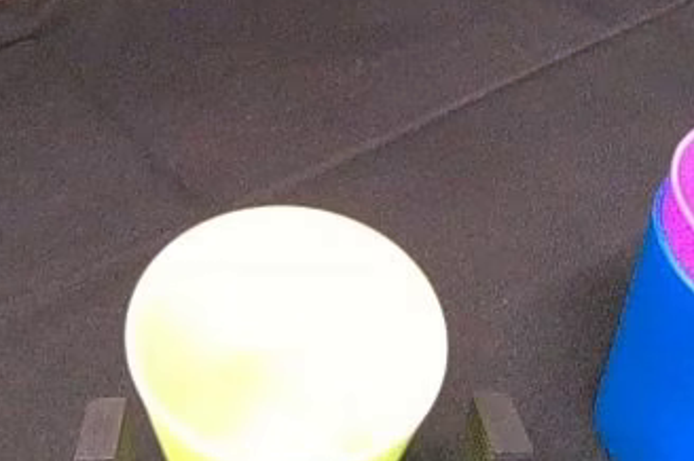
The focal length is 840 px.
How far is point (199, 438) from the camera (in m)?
0.148
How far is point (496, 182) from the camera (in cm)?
31.5
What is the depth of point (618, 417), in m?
0.223
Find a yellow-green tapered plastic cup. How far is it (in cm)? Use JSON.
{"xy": [286, 343], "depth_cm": 20.0}
